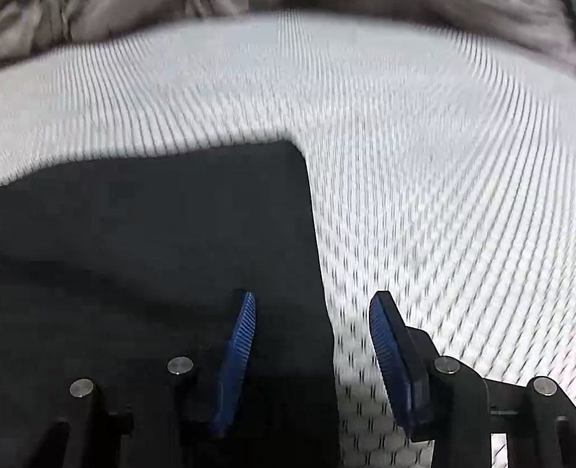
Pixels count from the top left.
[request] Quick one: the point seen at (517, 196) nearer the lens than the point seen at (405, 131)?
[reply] yes
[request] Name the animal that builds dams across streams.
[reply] The beaver
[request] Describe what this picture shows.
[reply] A dark piece of fabric lies on a pale, patterned surface, with a gripper's dark fingers reaching in from the bottom edge.
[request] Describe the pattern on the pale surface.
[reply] It has rows of small, dark, slanted marks on a light background.
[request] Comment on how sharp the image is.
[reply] The image is rather soft and blurry.
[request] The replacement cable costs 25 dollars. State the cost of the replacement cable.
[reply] The replacement cable costs 25 dollars.
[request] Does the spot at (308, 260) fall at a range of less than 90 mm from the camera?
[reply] no
